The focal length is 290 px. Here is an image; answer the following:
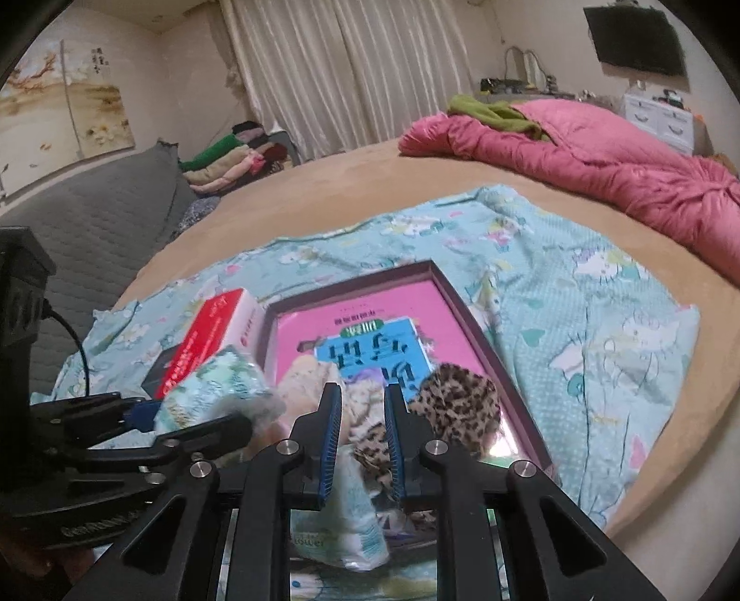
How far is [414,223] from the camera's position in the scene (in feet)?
1.77

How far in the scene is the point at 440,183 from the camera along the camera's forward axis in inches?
28.07

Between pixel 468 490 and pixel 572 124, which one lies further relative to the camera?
pixel 572 124

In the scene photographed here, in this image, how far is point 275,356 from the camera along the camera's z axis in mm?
325

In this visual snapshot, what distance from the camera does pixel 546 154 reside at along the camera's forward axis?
22.24 inches

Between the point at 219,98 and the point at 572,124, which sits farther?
the point at 219,98

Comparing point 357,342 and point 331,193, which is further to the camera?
point 331,193

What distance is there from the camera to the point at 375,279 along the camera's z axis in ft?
1.23

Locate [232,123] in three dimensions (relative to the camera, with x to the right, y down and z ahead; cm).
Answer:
(-129.4, -171.0, 215.4)

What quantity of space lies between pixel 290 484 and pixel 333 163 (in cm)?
150.5

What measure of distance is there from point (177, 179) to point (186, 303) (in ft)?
4.64

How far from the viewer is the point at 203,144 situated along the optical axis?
84.67 inches

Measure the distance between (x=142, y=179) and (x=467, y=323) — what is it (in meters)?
1.68

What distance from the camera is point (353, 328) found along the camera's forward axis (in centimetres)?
33.7

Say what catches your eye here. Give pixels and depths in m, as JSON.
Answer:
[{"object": "box", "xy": [442, 310], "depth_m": 0.327}, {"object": "pink book", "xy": [371, 315], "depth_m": 0.348}, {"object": "blond doll", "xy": [305, 380], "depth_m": 0.205}]

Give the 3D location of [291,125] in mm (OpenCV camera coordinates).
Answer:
(-731, -1679, 2315)

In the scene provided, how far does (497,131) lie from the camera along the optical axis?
2.467 feet

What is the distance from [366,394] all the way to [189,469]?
0.507 feet
